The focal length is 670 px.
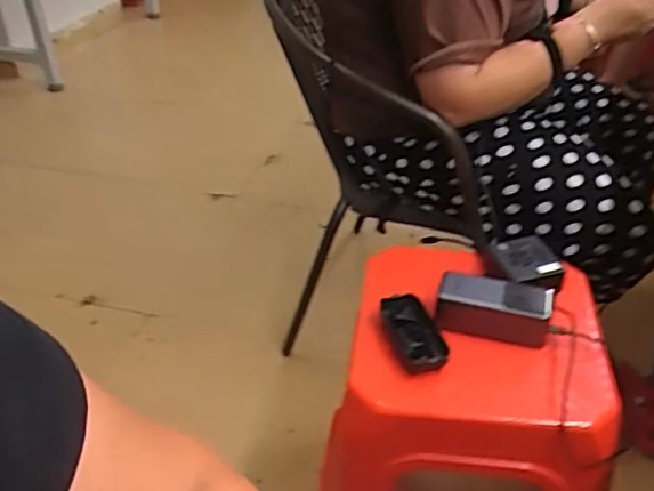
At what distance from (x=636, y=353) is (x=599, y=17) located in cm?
74.3

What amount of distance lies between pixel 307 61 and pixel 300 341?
0.609m

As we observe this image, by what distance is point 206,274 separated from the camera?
2.018 metres

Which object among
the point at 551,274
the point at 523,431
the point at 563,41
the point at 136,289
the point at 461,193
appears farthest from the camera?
the point at 136,289

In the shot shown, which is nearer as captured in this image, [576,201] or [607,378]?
[607,378]

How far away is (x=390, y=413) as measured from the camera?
0.692 metres

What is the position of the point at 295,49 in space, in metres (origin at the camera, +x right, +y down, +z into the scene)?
(-0.050, -0.307, 1.055)

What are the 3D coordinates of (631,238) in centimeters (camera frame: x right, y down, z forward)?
(47.1, -1.2, 101.3)

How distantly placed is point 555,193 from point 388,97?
0.298 metres

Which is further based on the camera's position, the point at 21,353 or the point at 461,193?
the point at 461,193

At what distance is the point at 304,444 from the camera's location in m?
1.224

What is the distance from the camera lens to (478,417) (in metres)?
0.685

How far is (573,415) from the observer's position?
26.69 inches

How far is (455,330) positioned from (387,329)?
8.0 centimetres

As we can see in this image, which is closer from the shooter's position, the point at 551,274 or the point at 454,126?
the point at 551,274

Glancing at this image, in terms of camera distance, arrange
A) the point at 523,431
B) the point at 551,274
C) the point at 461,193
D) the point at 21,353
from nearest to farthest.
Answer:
the point at 21,353
the point at 523,431
the point at 551,274
the point at 461,193

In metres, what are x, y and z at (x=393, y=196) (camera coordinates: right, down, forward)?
(0.116, -0.085, 1.171)

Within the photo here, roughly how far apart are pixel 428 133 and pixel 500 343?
415mm

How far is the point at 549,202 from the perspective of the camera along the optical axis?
102.6 centimetres

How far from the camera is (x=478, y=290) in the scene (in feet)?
2.529

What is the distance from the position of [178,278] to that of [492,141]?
1.232 metres

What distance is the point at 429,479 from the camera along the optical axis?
1.073m

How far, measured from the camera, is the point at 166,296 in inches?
80.16
